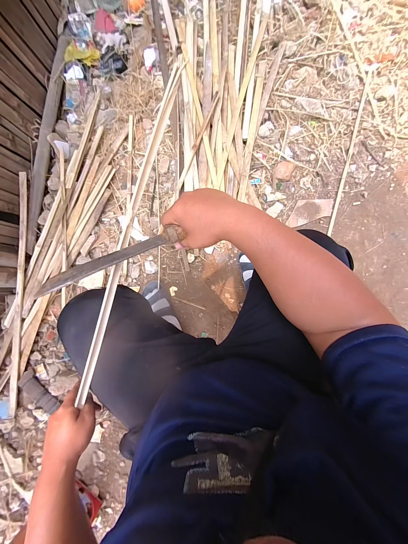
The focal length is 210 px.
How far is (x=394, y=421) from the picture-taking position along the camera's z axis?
19.2 centimetres

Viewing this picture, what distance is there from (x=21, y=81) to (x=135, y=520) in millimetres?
1252

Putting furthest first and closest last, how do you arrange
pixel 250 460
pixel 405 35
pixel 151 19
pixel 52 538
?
pixel 151 19, pixel 405 35, pixel 52 538, pixel 250 460

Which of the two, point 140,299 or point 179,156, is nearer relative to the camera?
point 140,299

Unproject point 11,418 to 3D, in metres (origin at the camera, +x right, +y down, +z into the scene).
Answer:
(-0.680, 0.515, 0.743)

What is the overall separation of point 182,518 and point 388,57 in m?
1.338

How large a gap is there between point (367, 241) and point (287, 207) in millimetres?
300

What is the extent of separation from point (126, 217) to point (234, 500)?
84.2cm

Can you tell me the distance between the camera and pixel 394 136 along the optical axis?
758 mm

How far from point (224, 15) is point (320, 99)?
522 mm

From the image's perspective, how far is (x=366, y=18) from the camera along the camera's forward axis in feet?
2.522

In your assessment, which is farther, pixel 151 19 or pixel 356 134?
pixel 151 19

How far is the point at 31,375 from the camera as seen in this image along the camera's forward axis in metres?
0.765

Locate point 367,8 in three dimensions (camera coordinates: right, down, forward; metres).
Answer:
(0.599, -0.961, 0.769)

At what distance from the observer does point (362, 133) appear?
76.9cm

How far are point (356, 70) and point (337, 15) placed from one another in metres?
0.220

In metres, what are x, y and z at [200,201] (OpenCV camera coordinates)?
(-0.005, -0.101, 0.301)

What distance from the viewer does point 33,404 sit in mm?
759

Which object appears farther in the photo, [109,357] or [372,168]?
[372,168]

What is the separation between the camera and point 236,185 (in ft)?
2.523

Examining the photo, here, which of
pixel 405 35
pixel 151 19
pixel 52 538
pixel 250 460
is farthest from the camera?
pixel 151 19

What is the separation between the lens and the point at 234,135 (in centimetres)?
76.5

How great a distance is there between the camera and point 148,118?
0.846 m
